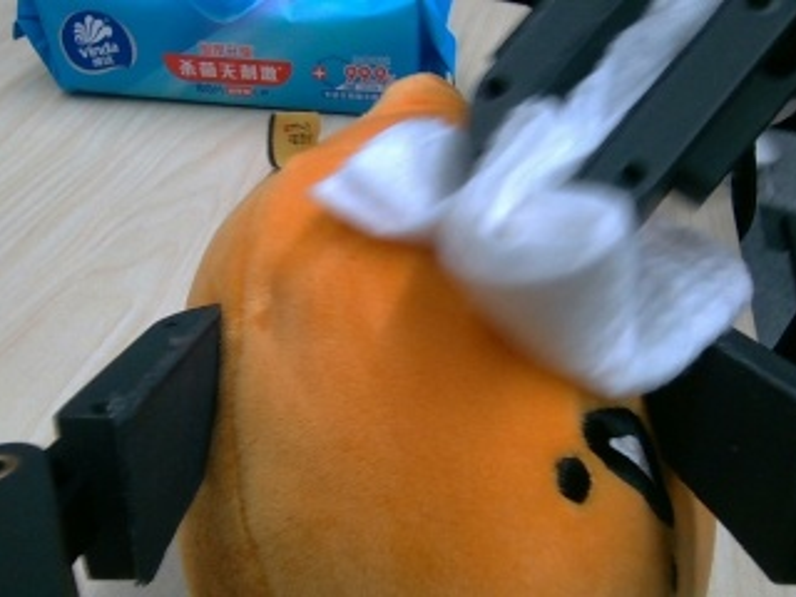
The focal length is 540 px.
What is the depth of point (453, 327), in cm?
8.4
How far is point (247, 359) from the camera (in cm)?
8.1
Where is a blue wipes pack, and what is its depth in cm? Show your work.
Position in the image: (292, 55)
Opposite edges: (41, 57), (453, 57)
Apparent size = 453 - 41 = 412 px
True size ≈ 20.5 cm
Depth = focal length × true size / apparent size = 540 × 20.5 / 412 = 26.9 cm
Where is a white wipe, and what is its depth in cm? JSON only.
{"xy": [608, 292], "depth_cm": 6.5}
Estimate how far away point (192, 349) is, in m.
0.076
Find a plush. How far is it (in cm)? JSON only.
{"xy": [426, 468], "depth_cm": 7.1}
